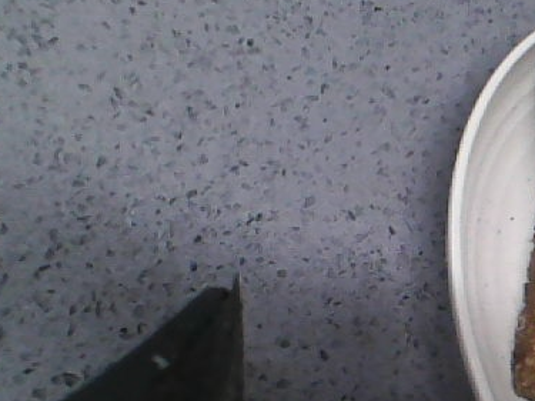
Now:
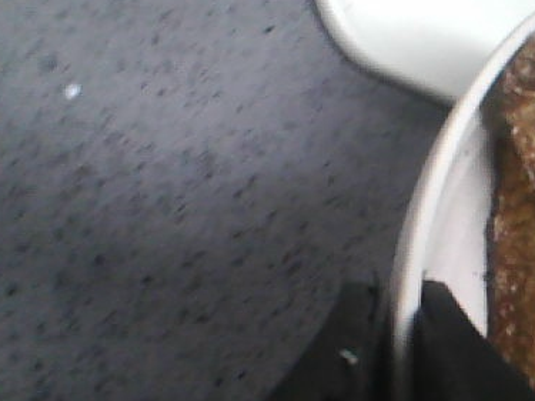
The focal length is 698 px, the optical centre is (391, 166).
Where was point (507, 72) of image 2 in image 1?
moved
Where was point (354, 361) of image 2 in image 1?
on the gripper
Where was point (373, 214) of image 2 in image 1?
out of view
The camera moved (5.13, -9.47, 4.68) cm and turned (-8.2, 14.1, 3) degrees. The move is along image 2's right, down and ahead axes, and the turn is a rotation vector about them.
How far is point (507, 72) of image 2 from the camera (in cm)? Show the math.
Same point in image 1: it moved, so can't triangulate
Depth ≈ 14.6 cm
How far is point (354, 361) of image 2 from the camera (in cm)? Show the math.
Same point in image 1: it moves with the camera, so can't triangulate
Depth ≈ 8.7 cm
